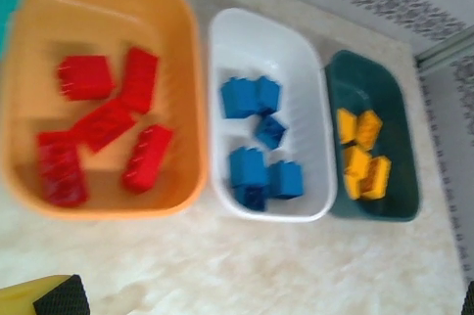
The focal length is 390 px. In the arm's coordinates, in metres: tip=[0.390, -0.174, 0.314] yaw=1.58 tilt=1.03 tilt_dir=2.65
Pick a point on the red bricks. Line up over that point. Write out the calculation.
Red bricks: pixel (102, 129)
Where the gripper would land: (46, 308)
Gap right in the image: about 0.010 m
Gap up in the image: about 0.155 m
Image right, in the arm's axes = (cos(yaw), sin(yaw)) = (cos(1.58), sin(1.58)) = (-0.009, 1.000)
Image up, in the arm's axes = (-sin(yaw), cos(yaw)) = (-1.000, -0.009)
Move = gap right * image right + gap up * image up = 0.010 * (-0.009, 1.000) + 0.155 * (-1.000, -0.009) = (-0.155, 0.009) m
New position = tip + move = (0.390, -0.174) + (-0.155, 0.009) = (0.235, -0.165) m
Length of the move = sqrt((-0.155)^2 + 0.009^2) = 0.155 m
Lined up already (within 0.02 m)? 0.155 >= 0.02, so no
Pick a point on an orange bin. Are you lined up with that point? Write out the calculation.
Orange bin: pixel (113, 7)
Where the gripper would land: (46, 308)
Gap right in the image: about -0.001 m
Gap up in the image: about 0.299 m
Image right, in the arm's axes = (cos(yaw), sin(yaw)) = (cos(1.58), sin(1.58)) = (-0.009, 1.000)
Image up, in the arm's axes = (-sin(yaw), cos(yaw)) = (-1.000, -0.009)
Move = gap right * image right + gap up * image up = -0.001 * (-0.009, 1.000) + 0.299 * (-1.000, -0.009) = (-0.299, -0.004) m
New position = tip + move = (0.390, -0.174) + (-0.299, -0.004) = (0.091, -0.178) m
Length of the move = sqrt((-0.299)^2 + (-0.004)^2) = 0.299 m
Lined up (within 0.02 m)? 0.299 >= 0.02, so no
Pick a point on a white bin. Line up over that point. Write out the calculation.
White bin: pixel (260, 36)
Where the gripper would land: (46, 308)
Gap right in the image: about 0.168 m
Gap up in the image: about 0.325 m
Image right, in the arm's axes = (cos(yaw), sin(yaw)) = (cos(1.58), sin(1.58)) = (-0.009, 1.000)
Image up, in the arm's axes = (-sin(yaw), cos(yaw)) = (-1.000, -0.009)
Move = gap right * image right + gap up * image up = 0.168 * (-0.009, 1.000) + 0.325 * (-1.000, -0.009) = (-0.327, 0.165) m
New position = tip + move = (0.390, -0.174) + (-0.327, 0.165) = (0.063, -0.009) m
Length of the move = sqrt((-0.327)^2 + 0.165^2) = 0.366 m
Lined up already (within 0.02 m)? 0.366 >= 0.02, so no
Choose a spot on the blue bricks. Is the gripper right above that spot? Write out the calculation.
Blue bricks: pixel (249, 167)
Where the gripper would land: (46, 308)
Gap right in the image: about 0.165 m
Gap up in the image: about 0.149 m
Image right, in the arm's axes = (cos(yaw), sin(yaw)) = (cos(1.58), sin(1.58)) = (-0.009, 1.000)
Image up, in the arm's axes = (-sin(yaw), cos(yaw)) = (-1.000, -0.009)
Move = gap right * image right + gap up * image up = 0.165 * (-0.009, 1.000) + 0.149 * (-1.000, -0.009) = (-0.150, 0.164) m
New position = tip + move = (0.390, -0.174) + (-0.150, 0.164) = (0.240, -0.010) m
Length of the move = sqrt((-0.150)^2 + 0.164^2) = 0.222 m
Lined up (within 0.02 m)? 0.222 >= 0.02, so no
